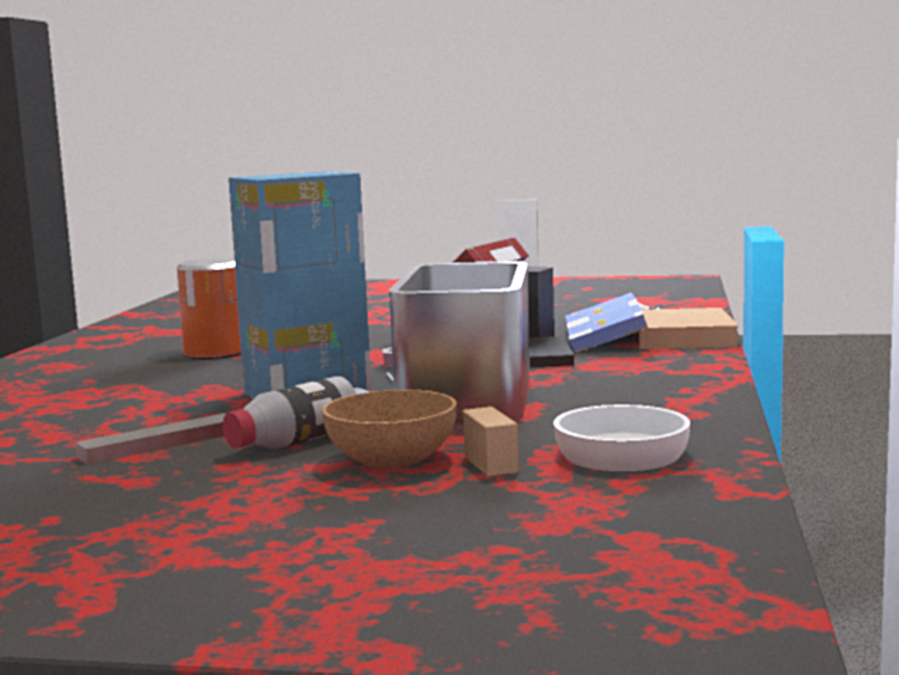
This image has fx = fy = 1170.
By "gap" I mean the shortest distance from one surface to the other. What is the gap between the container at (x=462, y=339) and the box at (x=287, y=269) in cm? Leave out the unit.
4
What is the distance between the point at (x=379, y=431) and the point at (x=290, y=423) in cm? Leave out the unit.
11
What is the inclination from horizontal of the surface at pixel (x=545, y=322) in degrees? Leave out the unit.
90
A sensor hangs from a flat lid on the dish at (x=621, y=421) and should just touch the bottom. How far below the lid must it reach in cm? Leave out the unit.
2
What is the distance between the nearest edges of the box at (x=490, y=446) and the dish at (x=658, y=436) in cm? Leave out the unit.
4
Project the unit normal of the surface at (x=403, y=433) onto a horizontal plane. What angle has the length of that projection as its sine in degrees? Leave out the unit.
81
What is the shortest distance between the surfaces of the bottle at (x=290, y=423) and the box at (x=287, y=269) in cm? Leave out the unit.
9
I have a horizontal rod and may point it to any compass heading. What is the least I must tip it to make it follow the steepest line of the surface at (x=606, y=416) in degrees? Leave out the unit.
83
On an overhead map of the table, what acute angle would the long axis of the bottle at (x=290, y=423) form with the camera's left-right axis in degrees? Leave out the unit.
43
